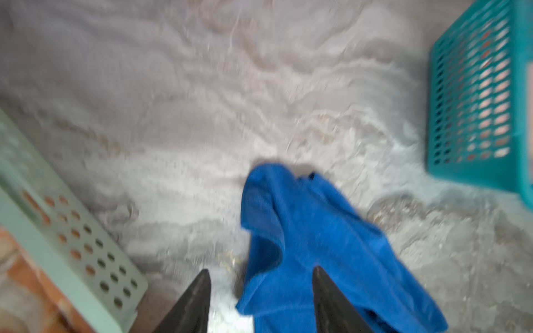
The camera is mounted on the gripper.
After a vertical flip of this frame, where would the teal basket at (482,53) appear: left or right? right
Panning which way, right or left, would be a mistake if you want the teal basket at (482,53) centred in the shot? left
